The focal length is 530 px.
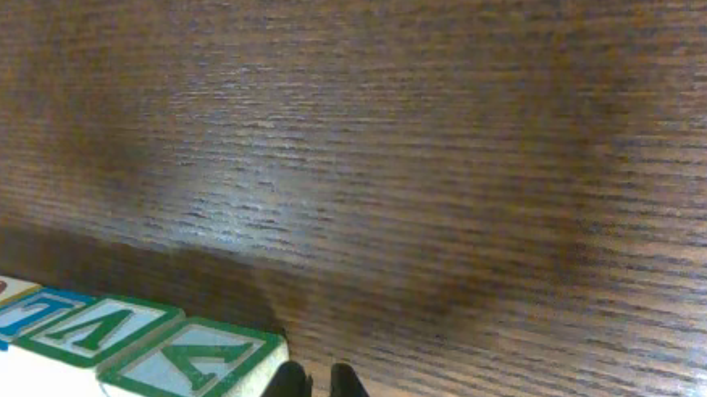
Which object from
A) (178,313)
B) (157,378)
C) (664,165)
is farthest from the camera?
(178,313)

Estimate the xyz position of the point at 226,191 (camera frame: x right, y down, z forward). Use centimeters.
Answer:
(-2.8, -0.2, 11.2)

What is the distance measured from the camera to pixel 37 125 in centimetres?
13.5

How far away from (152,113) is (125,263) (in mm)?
43

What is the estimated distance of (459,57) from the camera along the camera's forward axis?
0.084 metres

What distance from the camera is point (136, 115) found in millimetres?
118

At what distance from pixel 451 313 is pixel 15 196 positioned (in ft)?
0.433

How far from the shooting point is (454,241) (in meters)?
0.092

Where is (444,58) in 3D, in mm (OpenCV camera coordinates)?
(14, -22, 85)

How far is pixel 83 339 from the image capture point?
0.115 metres

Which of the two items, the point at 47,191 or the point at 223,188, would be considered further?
the point at 47,191

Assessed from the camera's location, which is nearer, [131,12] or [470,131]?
[470,131]

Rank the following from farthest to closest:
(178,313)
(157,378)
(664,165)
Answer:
1. (178,313)
2. (157,378)
3. (664,165)

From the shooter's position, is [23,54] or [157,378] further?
[23,54]

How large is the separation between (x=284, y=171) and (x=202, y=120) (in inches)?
0.88

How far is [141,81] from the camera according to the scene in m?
0.115

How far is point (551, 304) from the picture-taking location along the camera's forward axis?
88 millimetres

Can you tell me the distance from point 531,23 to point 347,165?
1.51 inches

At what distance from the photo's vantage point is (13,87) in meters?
0.136

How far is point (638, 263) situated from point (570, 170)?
1.7 centimetres

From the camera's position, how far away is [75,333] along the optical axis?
0.119 metres

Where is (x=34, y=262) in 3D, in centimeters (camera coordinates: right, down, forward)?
(-9.8, 2.0, 15.3)

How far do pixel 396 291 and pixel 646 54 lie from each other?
55 millimetres
